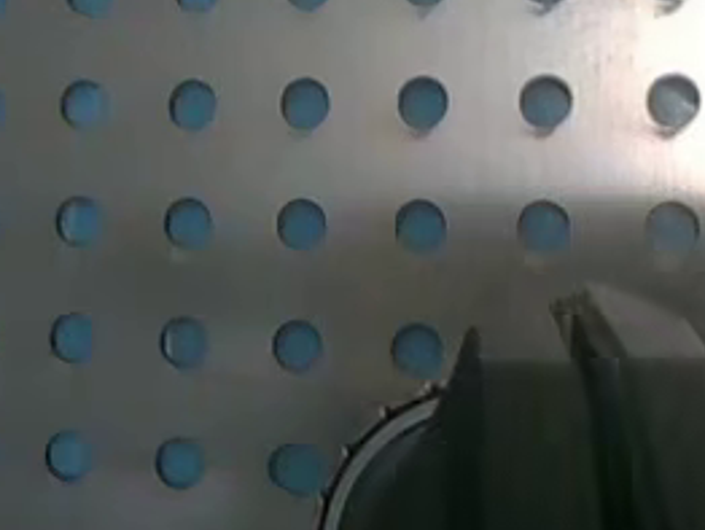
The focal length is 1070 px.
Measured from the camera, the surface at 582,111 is 5.1 inches away.
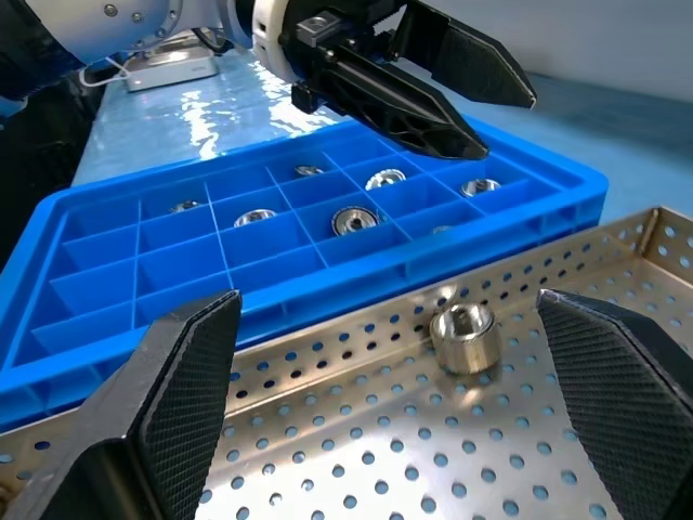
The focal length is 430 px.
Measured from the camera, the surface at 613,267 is 11.3 inches away.
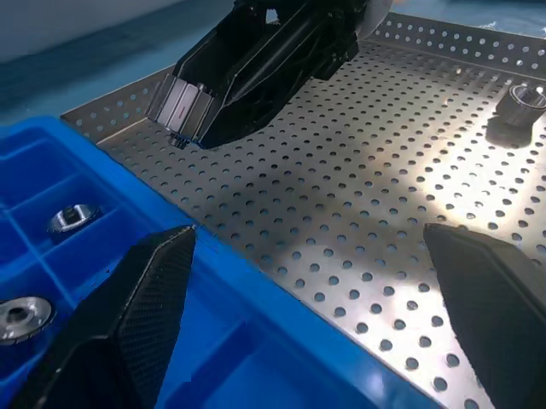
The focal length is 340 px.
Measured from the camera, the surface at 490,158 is 11.8 inches away.
